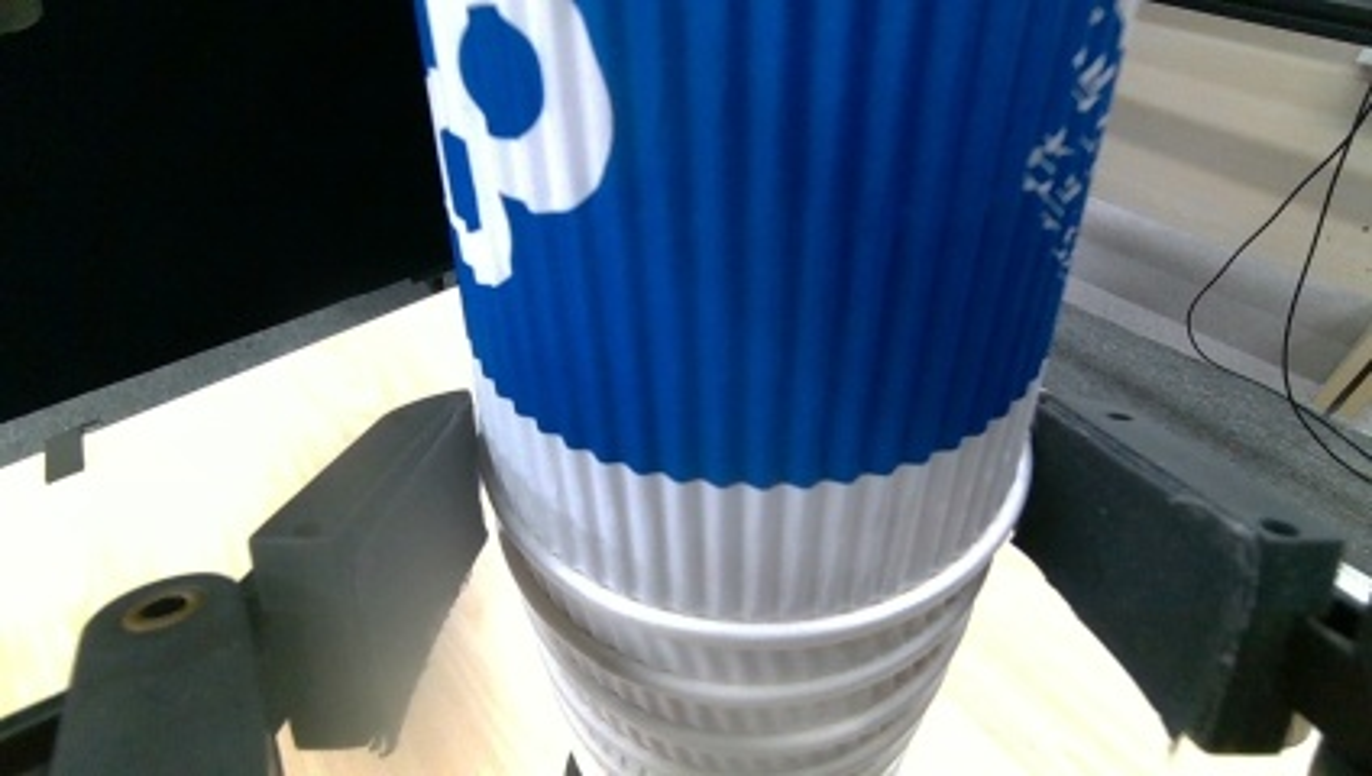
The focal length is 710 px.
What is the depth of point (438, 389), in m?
0.497
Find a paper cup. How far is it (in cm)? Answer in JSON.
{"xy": [765, 182], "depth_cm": 4.5}
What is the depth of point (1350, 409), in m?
1.282
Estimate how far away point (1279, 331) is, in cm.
134.1
